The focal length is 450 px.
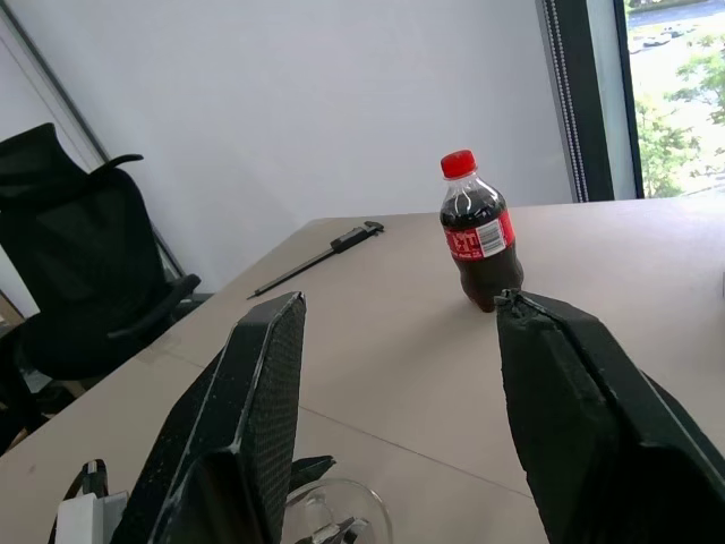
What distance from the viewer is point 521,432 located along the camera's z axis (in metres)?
0.084

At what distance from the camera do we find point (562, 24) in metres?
0.640

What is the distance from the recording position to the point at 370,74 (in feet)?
2.818

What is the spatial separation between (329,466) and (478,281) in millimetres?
208

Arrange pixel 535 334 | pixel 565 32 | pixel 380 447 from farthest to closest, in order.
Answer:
pixel 565 32
pixel 380 447
pixel 535 334

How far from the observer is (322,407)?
0.408 m

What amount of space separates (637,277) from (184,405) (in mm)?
427

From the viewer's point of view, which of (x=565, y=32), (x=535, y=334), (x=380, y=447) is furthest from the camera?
(x=565, y=32)

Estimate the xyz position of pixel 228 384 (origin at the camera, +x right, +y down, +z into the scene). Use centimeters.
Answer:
(-1.9, 1.7, 6.4)

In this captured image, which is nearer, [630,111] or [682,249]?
[682,249]

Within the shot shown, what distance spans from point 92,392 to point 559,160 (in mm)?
825

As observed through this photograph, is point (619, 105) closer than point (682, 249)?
No

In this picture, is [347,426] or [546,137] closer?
[347,426]

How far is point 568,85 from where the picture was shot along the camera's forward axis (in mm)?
677

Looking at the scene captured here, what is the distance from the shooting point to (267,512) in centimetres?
6.4

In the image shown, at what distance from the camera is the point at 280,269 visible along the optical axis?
751 mm

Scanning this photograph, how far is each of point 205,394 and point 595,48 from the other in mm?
764

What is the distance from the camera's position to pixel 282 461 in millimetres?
72

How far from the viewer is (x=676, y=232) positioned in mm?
422

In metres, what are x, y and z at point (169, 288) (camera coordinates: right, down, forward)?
(-0.431, 0.043, 1.013)

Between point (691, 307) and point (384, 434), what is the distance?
0.257 metres

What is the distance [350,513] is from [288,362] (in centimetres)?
26.3

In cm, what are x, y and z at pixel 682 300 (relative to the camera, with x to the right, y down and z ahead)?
(25.7, 2.5, 34.9)
